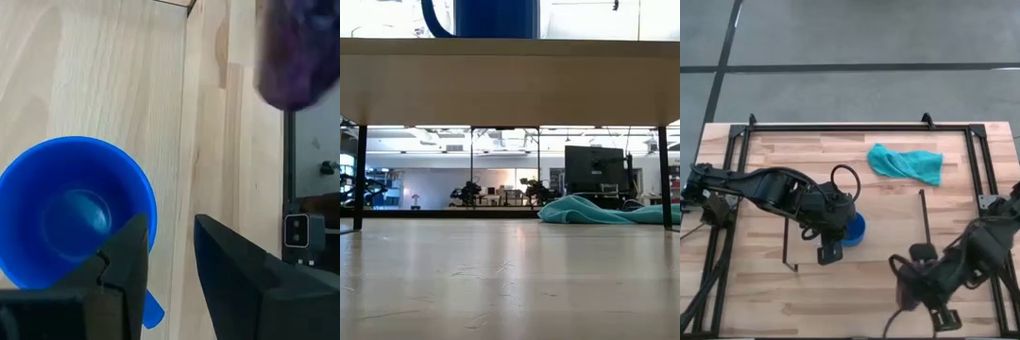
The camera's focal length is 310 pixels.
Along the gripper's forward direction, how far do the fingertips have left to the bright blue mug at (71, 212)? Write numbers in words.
Twelve centimetres
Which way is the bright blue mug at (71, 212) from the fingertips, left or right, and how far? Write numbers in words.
Seven centimetres left
